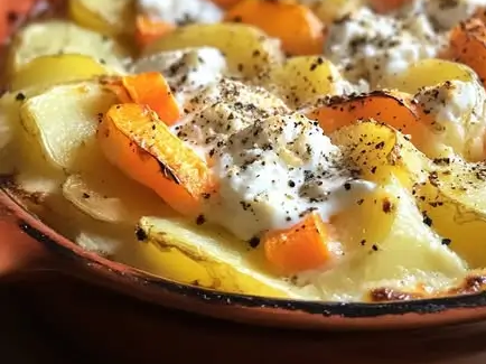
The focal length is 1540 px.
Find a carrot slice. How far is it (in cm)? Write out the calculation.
Pixel: (155, 157)
Endpoints: (105, 114), (205, 197)
Apparent span = √((205 - 105)² + (197 - 114)²) = 130 px
Real span ≈ 4.3 cm
Distance = focal length × real span / apparent span = 1540 × 4.3 / 130 = 50.9 cm
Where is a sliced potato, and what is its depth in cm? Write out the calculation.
Pixel: (213, 260)
Endpoints: (139, 226), (311, 296)
Apparent span = √((311 - 139)² + (296 - 226)²) = 186 px
Real span ≈ 5.9 cm
Distance = focal length × real span / apparent span = 1540 × 5.9 / 186 = 48.8 cm
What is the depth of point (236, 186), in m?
0.504
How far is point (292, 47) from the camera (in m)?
0.619
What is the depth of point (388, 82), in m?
0.577
